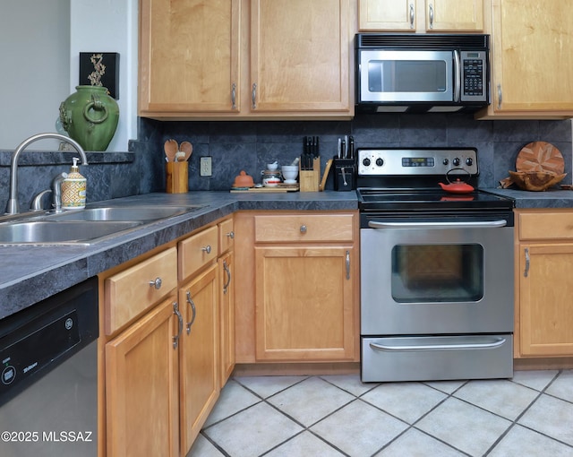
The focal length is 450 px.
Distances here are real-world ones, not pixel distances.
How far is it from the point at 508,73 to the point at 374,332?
1.48 meters

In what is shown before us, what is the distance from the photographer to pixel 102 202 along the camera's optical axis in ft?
6.41

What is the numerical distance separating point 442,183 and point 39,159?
6.64ft

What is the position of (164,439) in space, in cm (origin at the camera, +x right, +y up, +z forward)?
(-32, -56, 120)

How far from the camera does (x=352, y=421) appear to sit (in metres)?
1.76

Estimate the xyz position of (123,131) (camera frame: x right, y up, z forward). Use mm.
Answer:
(-830, 494, 2303)

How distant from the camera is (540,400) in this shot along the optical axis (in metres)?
1.90

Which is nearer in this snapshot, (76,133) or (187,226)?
(187,226)

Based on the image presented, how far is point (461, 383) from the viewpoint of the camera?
2.07 meters

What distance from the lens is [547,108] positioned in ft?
7.58

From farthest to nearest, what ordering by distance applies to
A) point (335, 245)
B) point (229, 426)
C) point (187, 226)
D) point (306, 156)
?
point (306, 156) → point (335, 245) → point (229, 426) → point (187, 226)

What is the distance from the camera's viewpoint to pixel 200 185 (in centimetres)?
271

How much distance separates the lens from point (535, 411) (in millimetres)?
1809

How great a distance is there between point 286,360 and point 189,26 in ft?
5.69

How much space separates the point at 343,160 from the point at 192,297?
138 cm

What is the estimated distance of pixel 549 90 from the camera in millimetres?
2312

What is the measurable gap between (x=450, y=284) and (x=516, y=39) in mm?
1302

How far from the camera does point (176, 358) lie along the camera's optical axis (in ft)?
4.22

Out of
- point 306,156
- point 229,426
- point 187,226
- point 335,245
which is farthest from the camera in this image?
point 306,156

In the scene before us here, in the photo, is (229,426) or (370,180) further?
(370,180)

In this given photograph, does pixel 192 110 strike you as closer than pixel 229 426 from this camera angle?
No

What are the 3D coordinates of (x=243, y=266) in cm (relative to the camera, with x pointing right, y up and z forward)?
(-19, -17, 207)

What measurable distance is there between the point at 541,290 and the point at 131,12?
93.7 inches
